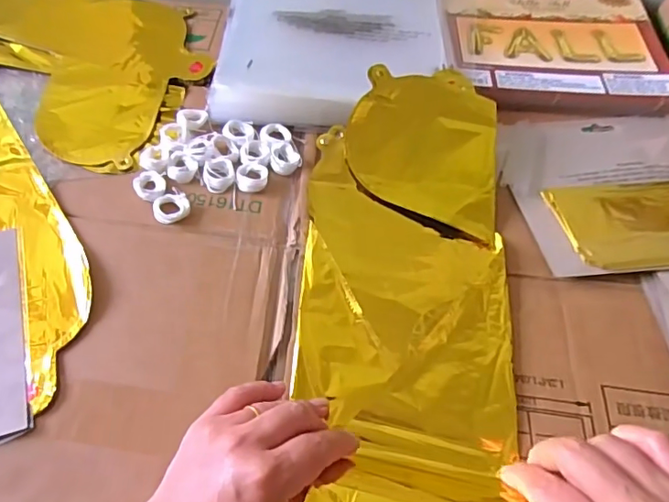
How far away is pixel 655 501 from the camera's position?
28.2 cm

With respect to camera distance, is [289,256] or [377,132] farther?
[377,132]

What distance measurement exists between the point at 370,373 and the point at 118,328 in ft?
0.590

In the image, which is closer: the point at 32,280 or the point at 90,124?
the point at 32,280

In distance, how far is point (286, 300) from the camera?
1.288 ft

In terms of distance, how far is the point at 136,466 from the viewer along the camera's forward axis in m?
0.314

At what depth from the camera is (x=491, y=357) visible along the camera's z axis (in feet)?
1.248

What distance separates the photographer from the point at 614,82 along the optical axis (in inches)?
21.20

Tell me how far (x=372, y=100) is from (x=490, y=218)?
0.135 metres

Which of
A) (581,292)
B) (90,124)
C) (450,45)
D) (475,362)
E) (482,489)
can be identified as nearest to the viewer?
(482,489)

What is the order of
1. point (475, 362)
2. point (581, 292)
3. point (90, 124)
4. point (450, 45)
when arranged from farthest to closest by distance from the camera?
point (450, 45) → point (90, 124) → point (581, 292) → point (475, 362)

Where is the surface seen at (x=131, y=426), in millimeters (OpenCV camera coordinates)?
(-137, 118, 335)

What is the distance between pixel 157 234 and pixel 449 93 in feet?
0.893

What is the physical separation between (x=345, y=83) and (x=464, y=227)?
6.84 inches

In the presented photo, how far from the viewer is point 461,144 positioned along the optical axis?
462 millimetres

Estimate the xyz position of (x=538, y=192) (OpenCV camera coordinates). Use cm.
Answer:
(15.8, -4.7, 46.6)

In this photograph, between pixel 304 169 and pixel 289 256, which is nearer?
pixel 289 256

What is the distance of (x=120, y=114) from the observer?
1.556ft

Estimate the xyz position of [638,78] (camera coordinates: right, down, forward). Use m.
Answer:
(0.265, -0.156, 0.542)

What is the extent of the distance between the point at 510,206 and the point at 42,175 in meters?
0.396

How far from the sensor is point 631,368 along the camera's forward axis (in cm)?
39.5

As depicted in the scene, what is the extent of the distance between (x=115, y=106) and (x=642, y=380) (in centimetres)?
47.1

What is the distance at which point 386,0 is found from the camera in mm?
576
